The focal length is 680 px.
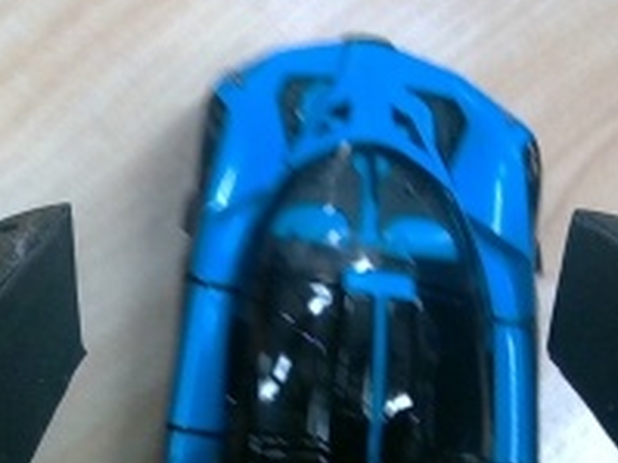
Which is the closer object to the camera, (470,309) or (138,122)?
(470,309)

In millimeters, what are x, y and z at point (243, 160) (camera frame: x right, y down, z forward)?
(-12, -13, 126)

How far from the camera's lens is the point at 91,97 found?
0.501 feet

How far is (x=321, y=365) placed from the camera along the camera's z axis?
10.7cm

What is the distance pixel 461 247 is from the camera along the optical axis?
0.12 m

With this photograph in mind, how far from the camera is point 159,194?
5.80 inches

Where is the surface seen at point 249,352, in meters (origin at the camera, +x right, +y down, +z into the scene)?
(-0.010, 0.020, 0.110)

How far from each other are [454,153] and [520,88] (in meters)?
0.05

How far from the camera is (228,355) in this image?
0.370ft

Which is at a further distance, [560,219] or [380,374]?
[560,219]

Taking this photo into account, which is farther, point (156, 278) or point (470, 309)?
point (156, 278)

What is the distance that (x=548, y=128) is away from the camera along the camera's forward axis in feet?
0.55

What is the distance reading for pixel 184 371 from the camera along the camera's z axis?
0.11 metres

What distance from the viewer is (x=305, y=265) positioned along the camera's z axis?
0.12 metres

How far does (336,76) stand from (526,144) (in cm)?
4.0

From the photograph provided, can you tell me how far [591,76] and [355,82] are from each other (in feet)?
0.23

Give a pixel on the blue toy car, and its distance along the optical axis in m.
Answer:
(364, 321), 0.109 m

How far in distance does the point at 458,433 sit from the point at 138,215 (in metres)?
0.08
